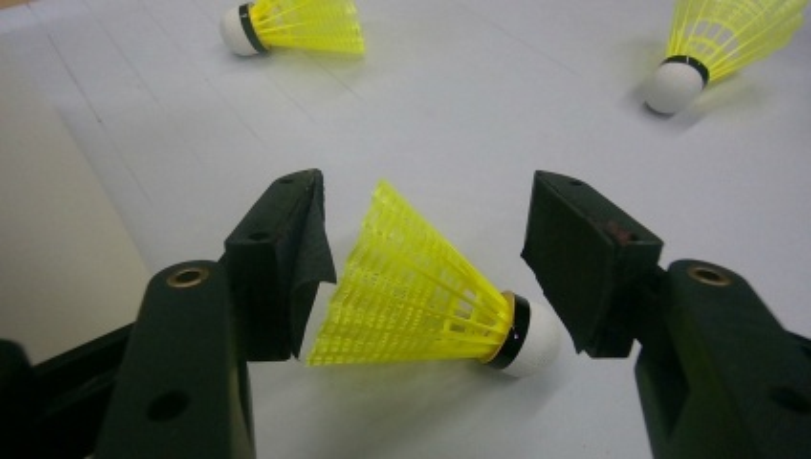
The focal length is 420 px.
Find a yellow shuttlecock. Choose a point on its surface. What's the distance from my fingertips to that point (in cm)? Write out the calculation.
Where the fingertips would meet: pixel (424, 211), depth ≈ 10.8 cm
Yellow shuttlecock: pixel (305, 23), depth ≈ 23.8 cm
Forward = object depth - fingertip depth = 23.8 - 10.8 = 13.0 cm
Right of the fingertips ≈ -6.3 cm
Down from the fingertips ≈ -11.4 cm
Distance = √(forward² + right² + down²) = √(13.0² + (-6.3)² + (-11.4)²) = 18.4 cm
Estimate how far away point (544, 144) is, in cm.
22.2
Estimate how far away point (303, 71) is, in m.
0.253
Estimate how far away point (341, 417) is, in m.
0.142
